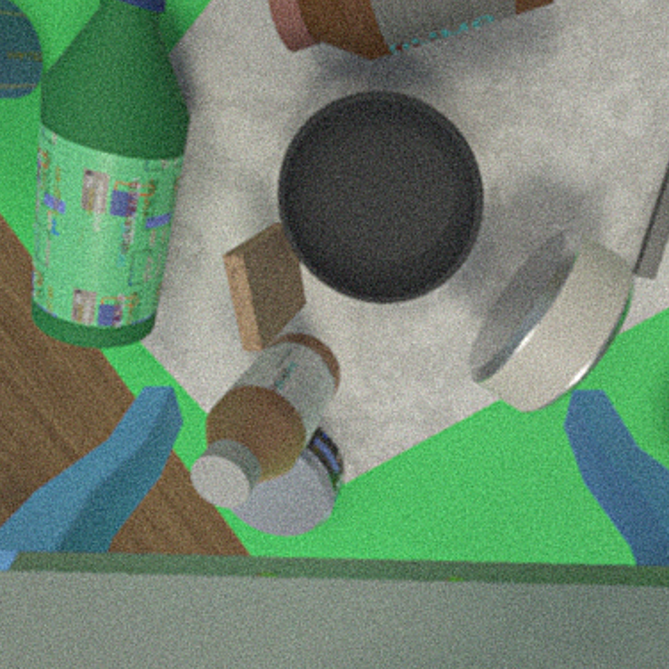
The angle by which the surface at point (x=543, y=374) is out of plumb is 81°.
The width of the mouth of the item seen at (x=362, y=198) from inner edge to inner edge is 0.097 meters.
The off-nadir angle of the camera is 30°.
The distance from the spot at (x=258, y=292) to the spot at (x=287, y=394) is 0.056 meters.
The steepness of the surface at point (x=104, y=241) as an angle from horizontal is 34°.
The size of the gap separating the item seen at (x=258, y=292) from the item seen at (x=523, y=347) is 0.101 meters.
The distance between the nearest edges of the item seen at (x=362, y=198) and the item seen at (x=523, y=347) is 0.028 meters.
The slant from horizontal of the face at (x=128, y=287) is 60°.
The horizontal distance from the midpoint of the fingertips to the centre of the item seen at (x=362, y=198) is 0.040 meters.
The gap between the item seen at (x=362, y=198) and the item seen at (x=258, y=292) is 0.006 meters.
